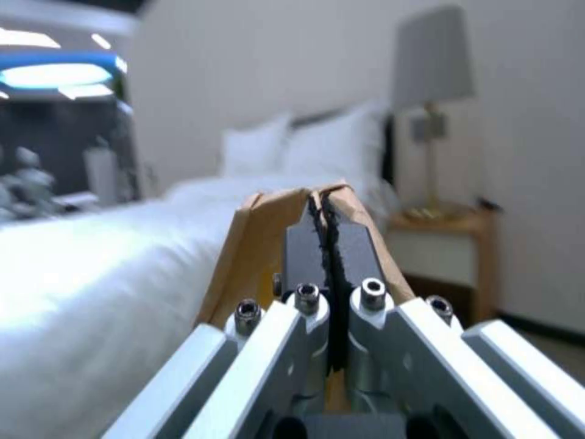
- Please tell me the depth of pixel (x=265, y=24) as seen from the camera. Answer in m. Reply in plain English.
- About 2.01 m.
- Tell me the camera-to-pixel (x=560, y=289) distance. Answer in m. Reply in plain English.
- Somewhere near 1.15 m.
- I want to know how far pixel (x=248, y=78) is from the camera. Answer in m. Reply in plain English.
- I'd estimate 2.19 m.
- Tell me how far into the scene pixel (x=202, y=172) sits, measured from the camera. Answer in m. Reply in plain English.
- Around 2.78 m.
